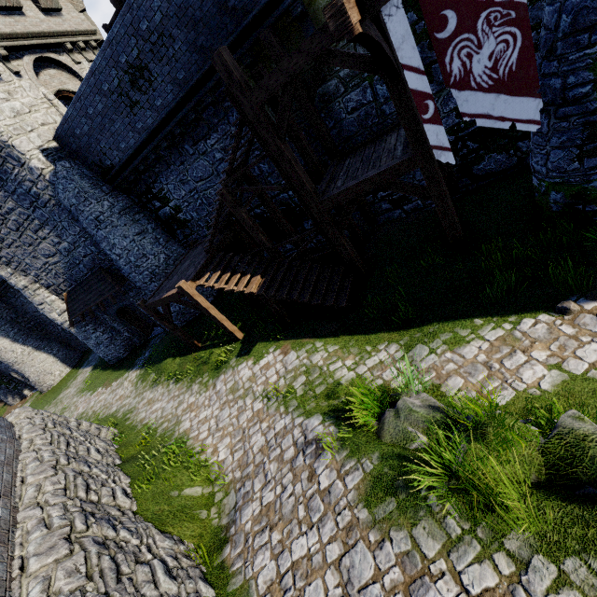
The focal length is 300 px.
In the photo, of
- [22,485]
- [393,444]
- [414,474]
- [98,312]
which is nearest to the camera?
[414,474]

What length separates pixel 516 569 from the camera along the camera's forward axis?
2881mm

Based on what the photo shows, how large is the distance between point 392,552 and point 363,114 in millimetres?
10971

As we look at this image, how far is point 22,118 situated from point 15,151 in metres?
1.60

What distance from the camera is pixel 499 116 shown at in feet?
15.6

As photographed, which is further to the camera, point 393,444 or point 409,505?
point 393,444

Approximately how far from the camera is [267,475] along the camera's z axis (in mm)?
6492

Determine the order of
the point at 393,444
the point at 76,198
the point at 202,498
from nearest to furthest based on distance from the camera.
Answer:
the point at 393,444
the point at 202,498
the point at 76,198

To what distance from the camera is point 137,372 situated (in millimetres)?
17062

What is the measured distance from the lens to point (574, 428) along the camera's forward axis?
11.2 feet

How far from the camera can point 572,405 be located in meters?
4.50

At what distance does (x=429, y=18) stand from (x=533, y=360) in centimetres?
555

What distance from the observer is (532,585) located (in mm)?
2746

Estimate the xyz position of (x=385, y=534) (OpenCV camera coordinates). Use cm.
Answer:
(115, 310, 393)

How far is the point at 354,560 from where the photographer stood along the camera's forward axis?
3986mm

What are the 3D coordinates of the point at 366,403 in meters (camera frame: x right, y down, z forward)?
(1.31, 2.03, 5.77)

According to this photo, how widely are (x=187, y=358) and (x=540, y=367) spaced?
1263 centimetres

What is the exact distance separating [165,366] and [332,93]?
13.5 m

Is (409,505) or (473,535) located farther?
(409,505)

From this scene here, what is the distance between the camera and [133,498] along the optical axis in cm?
700

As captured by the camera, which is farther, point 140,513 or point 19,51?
point 19,51

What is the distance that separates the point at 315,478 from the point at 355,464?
916 mm

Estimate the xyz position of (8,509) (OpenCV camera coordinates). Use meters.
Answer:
(-5.15, 3.75, 5.30)
